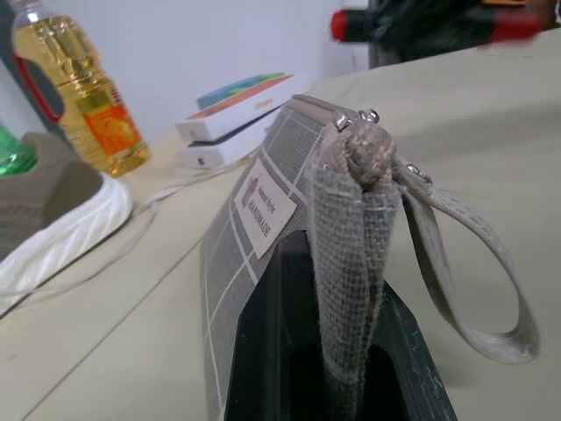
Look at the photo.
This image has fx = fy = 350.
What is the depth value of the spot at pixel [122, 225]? About 35.2 cm from the camera.
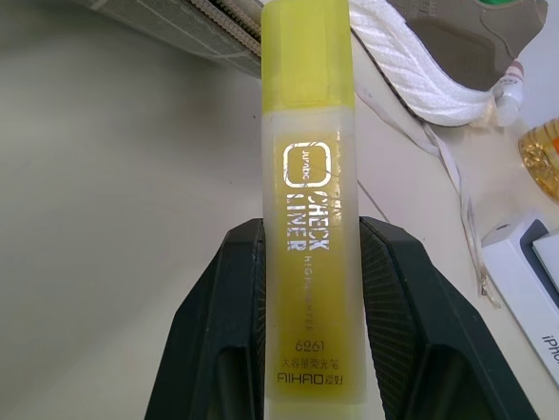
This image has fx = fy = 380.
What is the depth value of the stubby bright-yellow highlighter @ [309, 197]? About 9.2 cm from the camera.
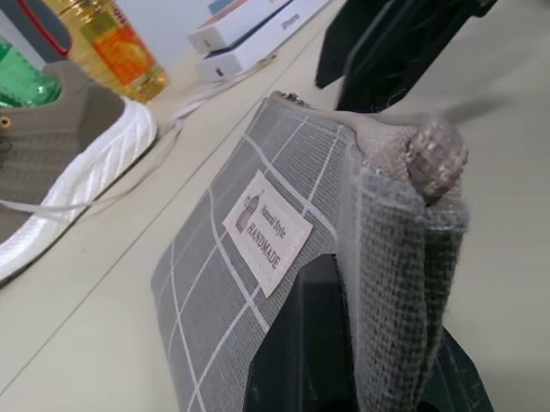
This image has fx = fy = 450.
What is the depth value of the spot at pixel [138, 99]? About 63.9 cm from the camera.
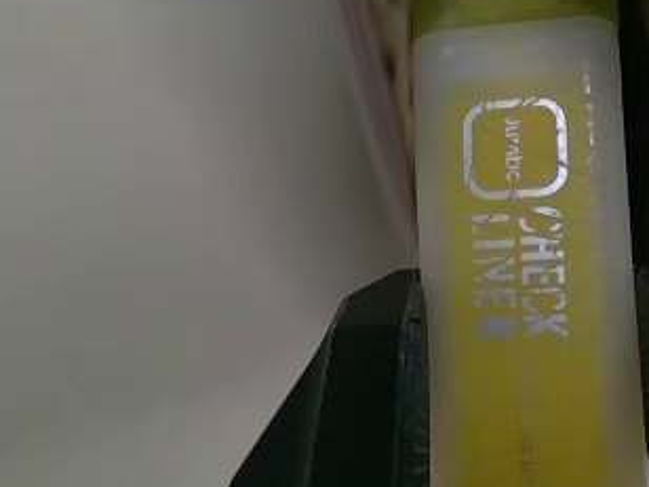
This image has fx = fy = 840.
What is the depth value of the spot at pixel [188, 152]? About 13.4 cm from the camera.
